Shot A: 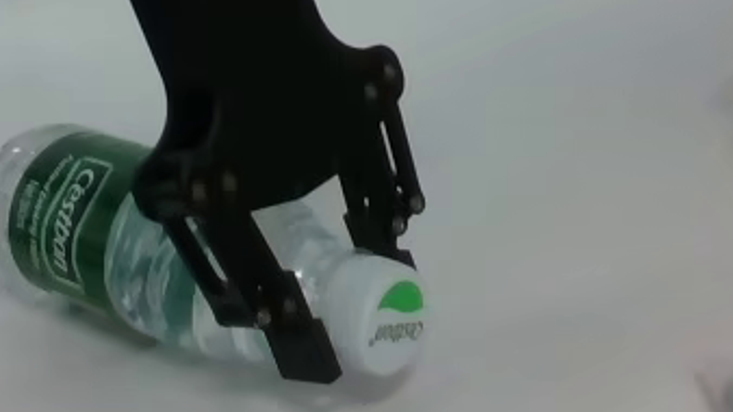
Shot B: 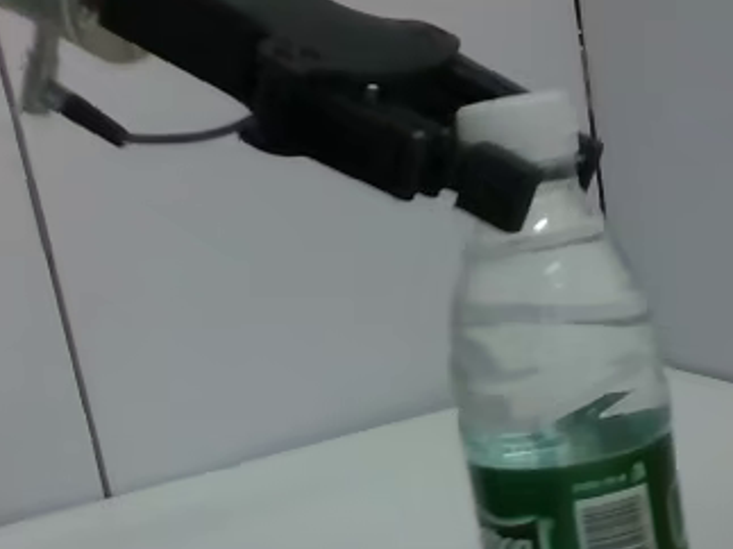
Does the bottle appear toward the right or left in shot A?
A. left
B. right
A
